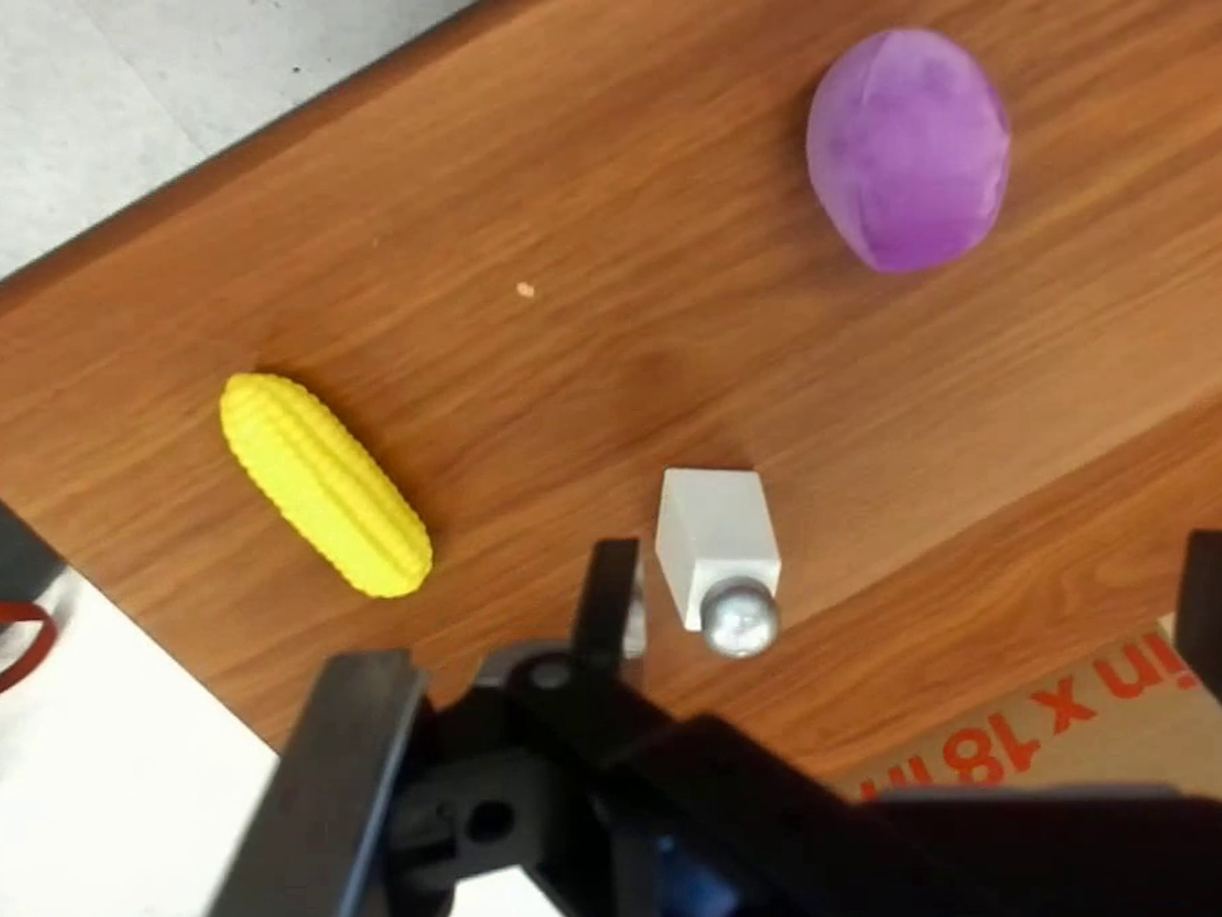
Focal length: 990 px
Question: If a robot asked for the leftmost of the purple ball and the yellow corn picked the purple ball, did it make a mistake?
Answer: yes

Question: If you traced a finger across the picture starting from its left side, would it hit the yellow corn after the white shaker?
Answer: no

Question: Sweeping a vertical line from the image's left edge toward its right, would it reach the purple ball before the white shaker?
Answer: no

Question: If objects were handed over in order from the top of the image to the bottom, which of the yellow corn or the purple ball would be handed over last?
Answer: the yellow corn

